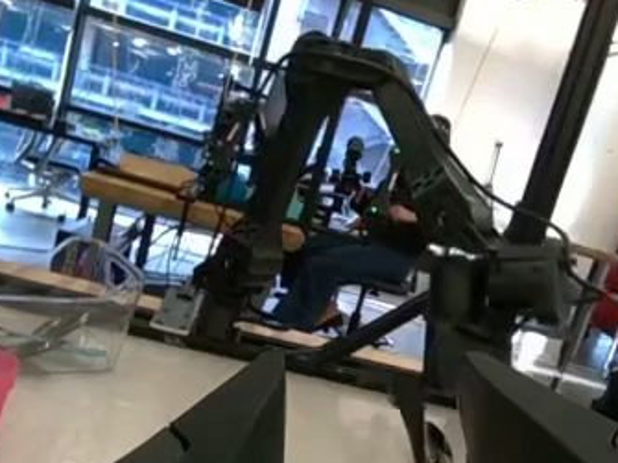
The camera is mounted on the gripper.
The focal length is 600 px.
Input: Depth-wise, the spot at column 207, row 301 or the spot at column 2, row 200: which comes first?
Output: The spot at column 207, row 301.
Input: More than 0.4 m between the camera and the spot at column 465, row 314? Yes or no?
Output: Yes.
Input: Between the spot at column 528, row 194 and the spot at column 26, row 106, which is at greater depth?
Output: The spot at column 26, row 106.
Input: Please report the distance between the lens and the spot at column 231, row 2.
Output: 4.40 m.
